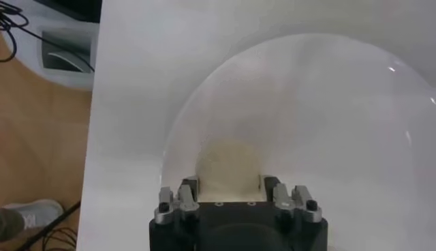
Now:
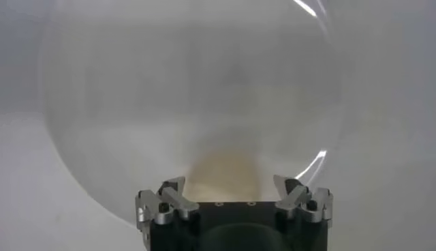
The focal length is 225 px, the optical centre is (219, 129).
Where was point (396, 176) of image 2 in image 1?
out of view
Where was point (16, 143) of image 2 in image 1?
[126, 204]
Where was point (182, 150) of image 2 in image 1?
hidden
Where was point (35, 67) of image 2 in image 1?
[156, 142]
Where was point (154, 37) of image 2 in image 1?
[265, 130]
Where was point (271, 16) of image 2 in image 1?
[386, 125]
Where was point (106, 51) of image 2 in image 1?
[220, 138]
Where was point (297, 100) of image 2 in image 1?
[399, 213]
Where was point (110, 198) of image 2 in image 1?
out of view
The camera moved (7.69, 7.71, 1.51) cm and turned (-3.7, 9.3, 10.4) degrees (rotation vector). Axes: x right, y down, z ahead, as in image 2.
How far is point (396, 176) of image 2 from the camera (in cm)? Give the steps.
In image 1: out of view, so can't triangulate
Depth by eye ≈ 31.1 cm
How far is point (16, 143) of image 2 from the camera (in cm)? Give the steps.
In image 1: (126, 204)
Lens distortion: small
With the camera's turn undone = (126, 204) rotated by (3.7, -9.3, -10.4) degrees = (98, 213)
Disparity in x = 98 - 16 = 82 px
Pixels from centre = 98 - 219 = -121 px
Depth = (focal length × move right - pixels from centre × move ahead) / disparity = (225 × 7.69 - (-121) × 1.51) / 82 = (1730.25 - (-182.71)) / 82 = 1912.96 / 82 = 23.3 cm
